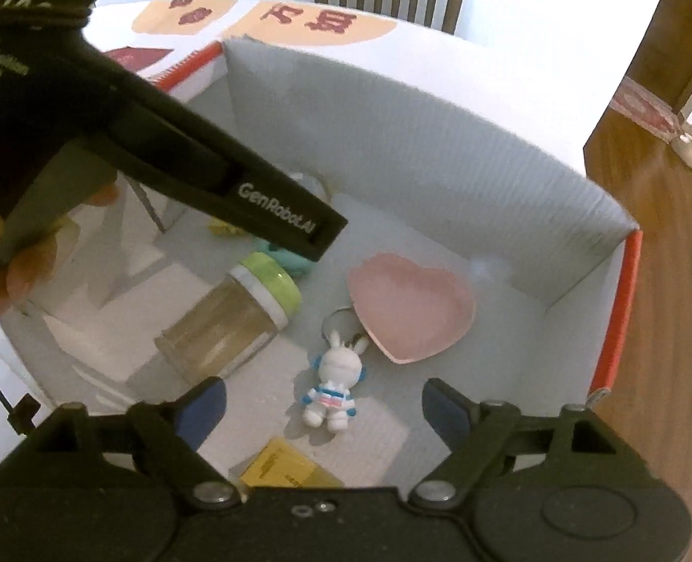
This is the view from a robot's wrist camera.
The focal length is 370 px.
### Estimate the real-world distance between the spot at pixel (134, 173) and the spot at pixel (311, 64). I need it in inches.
Approximately 6.5 inches.

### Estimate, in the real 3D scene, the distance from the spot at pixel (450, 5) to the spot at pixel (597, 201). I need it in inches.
~40.5 inches

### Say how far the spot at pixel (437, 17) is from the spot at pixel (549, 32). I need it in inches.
Roughly 13.4 inches.

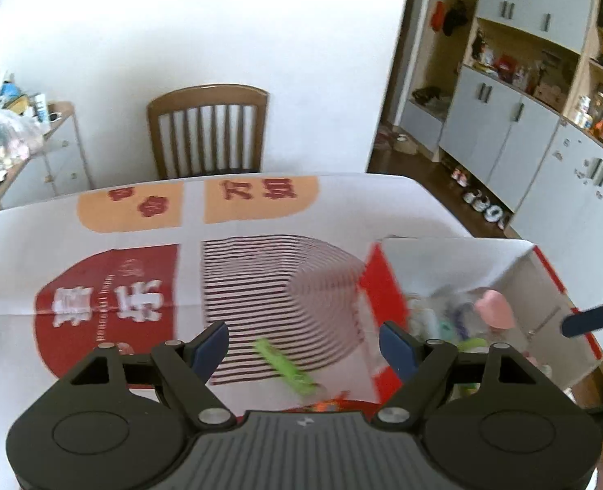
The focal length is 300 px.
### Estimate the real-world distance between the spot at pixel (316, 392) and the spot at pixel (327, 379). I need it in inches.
Approximately 0.8 inches.

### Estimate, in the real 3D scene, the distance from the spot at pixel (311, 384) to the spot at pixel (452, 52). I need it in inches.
~120.6 inches

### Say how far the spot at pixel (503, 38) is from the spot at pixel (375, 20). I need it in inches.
Roughly 68.4 inches.

